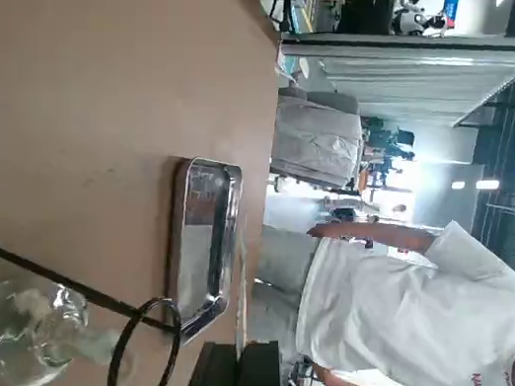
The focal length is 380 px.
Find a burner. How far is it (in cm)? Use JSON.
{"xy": [13, 332], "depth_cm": 24.5}
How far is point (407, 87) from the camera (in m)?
4.943
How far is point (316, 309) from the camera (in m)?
1.034
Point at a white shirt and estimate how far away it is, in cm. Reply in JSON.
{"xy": [401, 316], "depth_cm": 95.2}
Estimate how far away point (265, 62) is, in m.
0.753
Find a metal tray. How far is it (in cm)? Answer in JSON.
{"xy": [204, 247], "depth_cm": 61.5}
